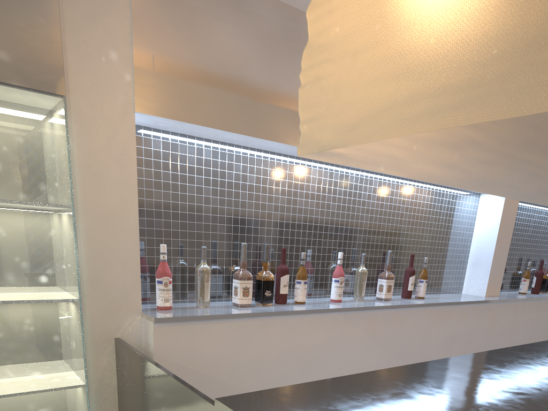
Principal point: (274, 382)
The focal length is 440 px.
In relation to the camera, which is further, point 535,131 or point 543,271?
point 543,271

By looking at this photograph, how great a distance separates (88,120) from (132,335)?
0.51m

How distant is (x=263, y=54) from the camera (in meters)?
1.17

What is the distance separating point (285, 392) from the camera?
79cm

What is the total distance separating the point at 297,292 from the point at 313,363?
0.25 m

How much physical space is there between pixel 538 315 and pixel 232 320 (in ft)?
6.23

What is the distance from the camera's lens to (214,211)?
4.45 feet

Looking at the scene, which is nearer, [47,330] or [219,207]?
[47,330]

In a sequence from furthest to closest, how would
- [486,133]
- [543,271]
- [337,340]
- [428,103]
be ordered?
[543,271] > [337,340] > [486,133] > [428,103]

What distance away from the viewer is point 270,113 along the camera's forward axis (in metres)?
1.23

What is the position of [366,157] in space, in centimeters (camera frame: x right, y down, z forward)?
(15, -38, 73)

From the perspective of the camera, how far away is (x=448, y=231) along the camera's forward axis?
2.04m

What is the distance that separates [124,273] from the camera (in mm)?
1133

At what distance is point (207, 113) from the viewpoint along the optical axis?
113 cm

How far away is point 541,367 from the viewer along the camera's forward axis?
1064 millimetres

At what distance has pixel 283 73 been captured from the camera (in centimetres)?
122

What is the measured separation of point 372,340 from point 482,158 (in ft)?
2.60

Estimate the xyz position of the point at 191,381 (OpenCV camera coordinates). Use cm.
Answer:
(-23, 0, 124)

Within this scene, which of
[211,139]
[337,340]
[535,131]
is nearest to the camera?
[535,131]

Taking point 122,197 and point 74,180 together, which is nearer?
point 74,180

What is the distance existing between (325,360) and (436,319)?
618mm

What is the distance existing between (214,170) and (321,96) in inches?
31.5

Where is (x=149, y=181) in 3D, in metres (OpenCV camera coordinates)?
(-0.35, -0.56, 1.22)
